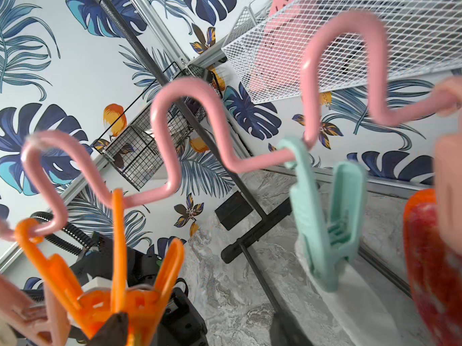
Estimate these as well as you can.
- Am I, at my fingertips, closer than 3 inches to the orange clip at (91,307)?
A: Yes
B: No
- A
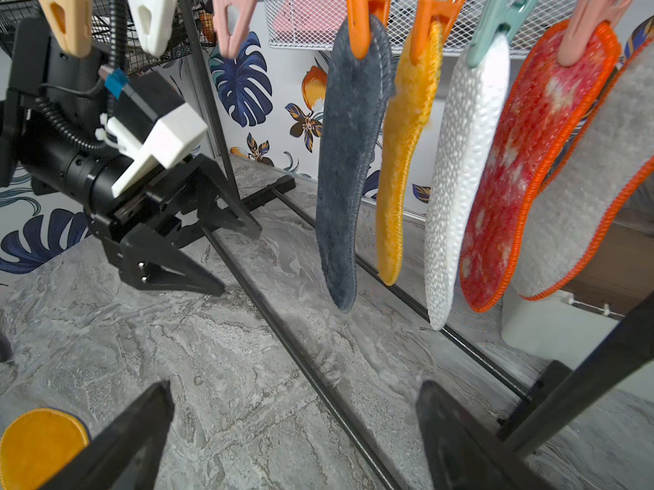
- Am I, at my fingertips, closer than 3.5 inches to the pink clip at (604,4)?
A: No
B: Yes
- A
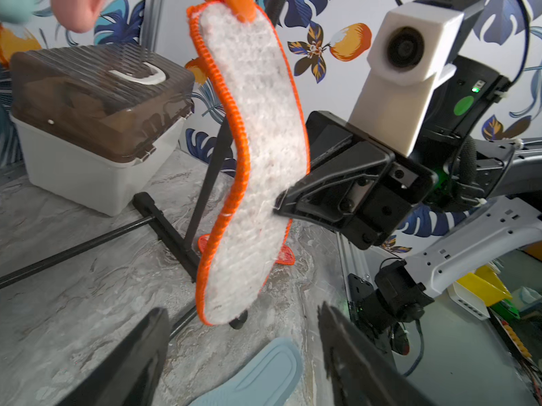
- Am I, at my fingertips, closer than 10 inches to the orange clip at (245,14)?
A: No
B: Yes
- B
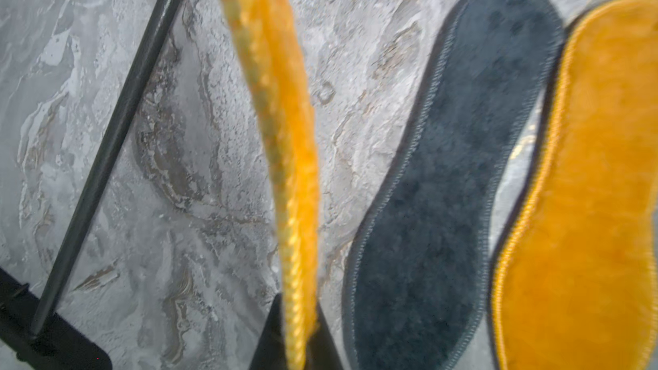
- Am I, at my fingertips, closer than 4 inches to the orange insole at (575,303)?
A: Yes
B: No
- B
